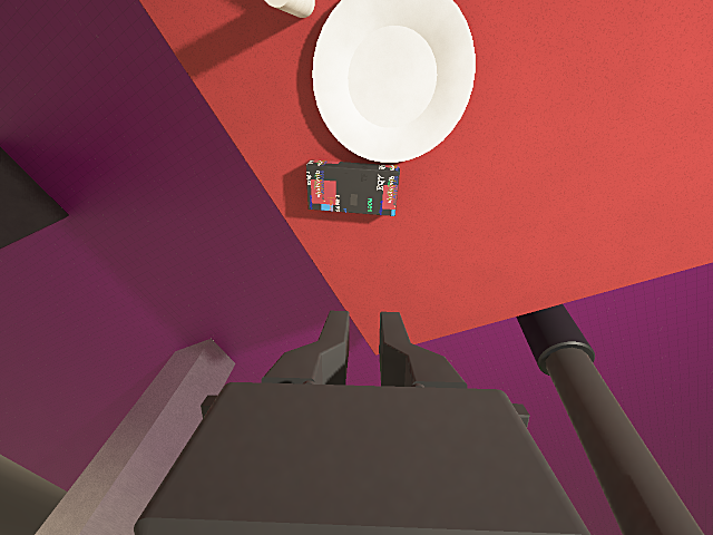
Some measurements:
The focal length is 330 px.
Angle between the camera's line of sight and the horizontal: 57 degrees
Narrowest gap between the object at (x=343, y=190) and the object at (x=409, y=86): 0.7 centimetres
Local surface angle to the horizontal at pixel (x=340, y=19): 15 degrees
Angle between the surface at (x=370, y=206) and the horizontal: 0 degrees
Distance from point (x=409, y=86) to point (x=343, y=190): 14.4 centimetres
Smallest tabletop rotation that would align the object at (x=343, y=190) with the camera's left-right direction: 2 degrees
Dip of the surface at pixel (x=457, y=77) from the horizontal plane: 15 degrees
